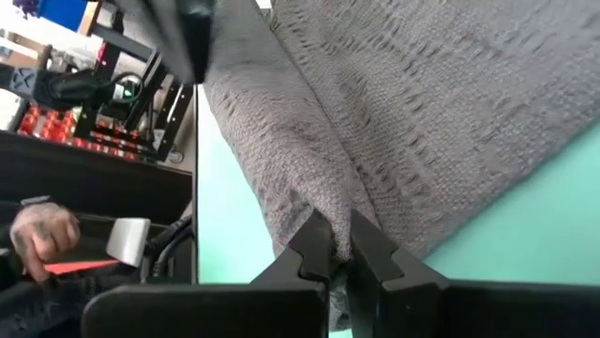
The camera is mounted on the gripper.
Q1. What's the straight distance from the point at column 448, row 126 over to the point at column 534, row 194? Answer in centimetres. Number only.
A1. 4.1

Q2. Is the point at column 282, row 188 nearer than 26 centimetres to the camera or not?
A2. Yes

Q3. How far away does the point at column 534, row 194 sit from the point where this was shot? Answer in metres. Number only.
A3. 0.106

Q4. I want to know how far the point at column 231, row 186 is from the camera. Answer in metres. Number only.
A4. 0.245

